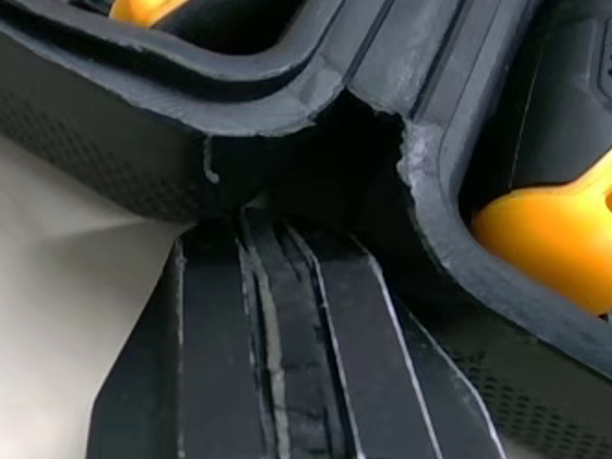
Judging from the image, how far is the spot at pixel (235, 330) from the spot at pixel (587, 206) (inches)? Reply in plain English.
Straight-line distance, the spot at pixel (235, 330) to the spot at pixel (587, 206): 1.7 in.

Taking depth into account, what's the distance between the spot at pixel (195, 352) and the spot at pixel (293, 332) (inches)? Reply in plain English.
The spot at pixel (293, 332) lies at a distance from the spot at pixel (195, 352) of about 0.3 in.

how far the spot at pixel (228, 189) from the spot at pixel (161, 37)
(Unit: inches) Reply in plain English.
In the real scene, the spot at pixel (228, 189) and the spot at pixel (161, 37) are separated by 0.7 in, point to point.

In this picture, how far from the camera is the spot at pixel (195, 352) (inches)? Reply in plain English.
The spot at pixel (195, 352) has a depth from the camera of 2.4 in.

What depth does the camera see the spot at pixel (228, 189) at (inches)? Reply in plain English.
The camera sees the spot at pixel (228, 189) at a depth of 3.1 in.

